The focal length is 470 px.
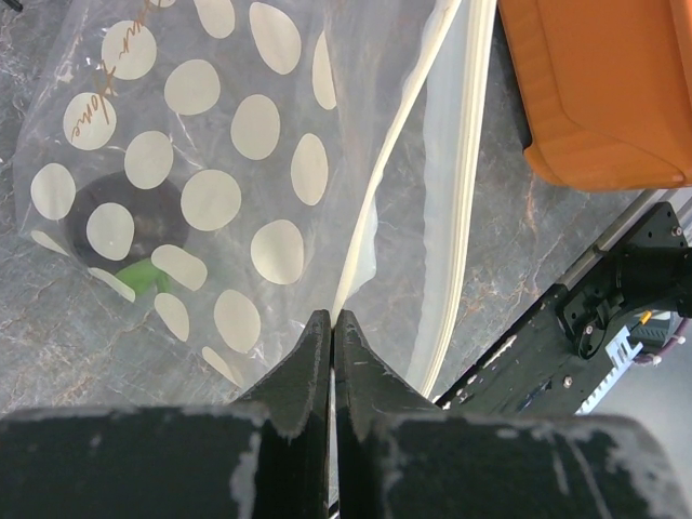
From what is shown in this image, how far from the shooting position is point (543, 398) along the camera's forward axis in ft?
1.46

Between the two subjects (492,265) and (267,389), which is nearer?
(267,389)

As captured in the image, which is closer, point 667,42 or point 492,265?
point 667,42

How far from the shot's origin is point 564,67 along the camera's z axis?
36.0 centimetres

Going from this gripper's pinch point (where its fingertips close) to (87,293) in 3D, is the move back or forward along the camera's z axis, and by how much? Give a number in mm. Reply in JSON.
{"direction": "forward", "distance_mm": 138}

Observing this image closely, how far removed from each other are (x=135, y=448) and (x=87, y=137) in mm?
300

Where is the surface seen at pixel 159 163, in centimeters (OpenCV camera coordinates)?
(-11.0, -5.7, 27.4)

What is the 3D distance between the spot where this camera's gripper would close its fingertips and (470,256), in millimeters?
287

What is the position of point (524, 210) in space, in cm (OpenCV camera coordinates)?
(16.6, -4.6, 43.7)

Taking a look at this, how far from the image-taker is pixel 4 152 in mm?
269

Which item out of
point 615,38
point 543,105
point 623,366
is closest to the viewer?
point 615,38

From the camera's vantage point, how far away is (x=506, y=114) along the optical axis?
42.6 centimetres

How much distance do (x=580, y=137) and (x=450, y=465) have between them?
15.77 inches

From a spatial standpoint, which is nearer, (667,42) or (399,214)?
(667,42)

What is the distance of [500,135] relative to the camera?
42.3 centimetres

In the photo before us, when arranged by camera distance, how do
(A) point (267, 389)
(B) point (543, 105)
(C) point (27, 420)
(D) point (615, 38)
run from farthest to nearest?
1. (B) point (543, 105)
2. (D) point (615, 38)
3. (A) point (267, 389)
4. (C) point (27, 420)

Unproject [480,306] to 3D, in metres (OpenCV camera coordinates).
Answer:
(0.119, 0.042, 0.417)

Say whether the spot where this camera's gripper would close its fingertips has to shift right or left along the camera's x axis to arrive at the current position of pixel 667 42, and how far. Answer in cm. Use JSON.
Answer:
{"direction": "right", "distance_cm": 20.1}

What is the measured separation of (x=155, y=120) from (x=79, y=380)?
0.17m

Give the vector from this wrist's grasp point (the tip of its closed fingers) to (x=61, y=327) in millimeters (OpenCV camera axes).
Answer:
(-171, 22, 133)

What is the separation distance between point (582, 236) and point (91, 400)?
450mm

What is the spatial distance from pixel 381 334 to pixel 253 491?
34.6 centimetres

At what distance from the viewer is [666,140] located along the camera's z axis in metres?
0.31

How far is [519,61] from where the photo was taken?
40.0 centimetres

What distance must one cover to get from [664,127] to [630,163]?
43mm

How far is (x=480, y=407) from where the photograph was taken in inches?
16.36

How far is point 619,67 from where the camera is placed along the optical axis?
32.1 centimetres
